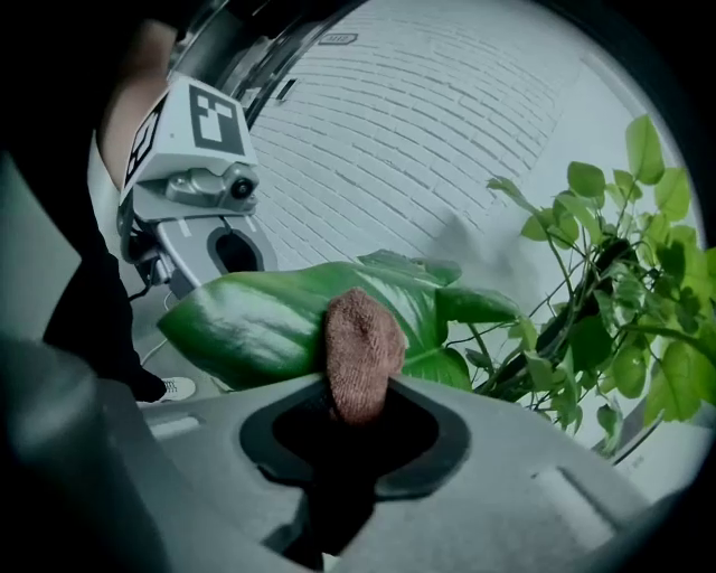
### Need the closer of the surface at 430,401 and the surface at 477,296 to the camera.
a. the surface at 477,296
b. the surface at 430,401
b

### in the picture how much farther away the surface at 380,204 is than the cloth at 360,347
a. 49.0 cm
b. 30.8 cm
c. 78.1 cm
a

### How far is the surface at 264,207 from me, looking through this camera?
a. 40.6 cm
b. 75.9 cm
b

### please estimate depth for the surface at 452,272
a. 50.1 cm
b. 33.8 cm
b

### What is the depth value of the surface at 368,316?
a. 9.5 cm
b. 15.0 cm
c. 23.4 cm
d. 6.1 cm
a

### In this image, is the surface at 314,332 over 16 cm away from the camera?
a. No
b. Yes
a

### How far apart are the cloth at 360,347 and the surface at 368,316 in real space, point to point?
1.8 cm

